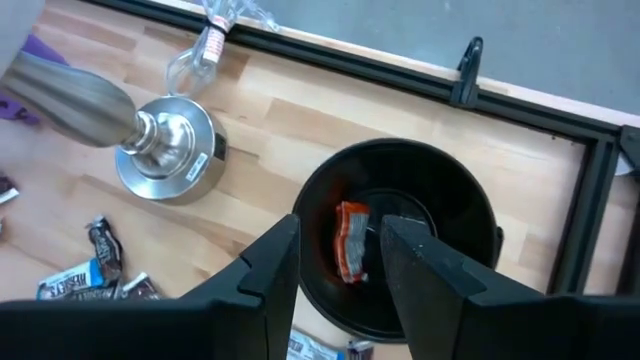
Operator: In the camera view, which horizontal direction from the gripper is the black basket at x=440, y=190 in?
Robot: right
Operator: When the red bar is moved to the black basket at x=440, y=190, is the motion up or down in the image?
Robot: up
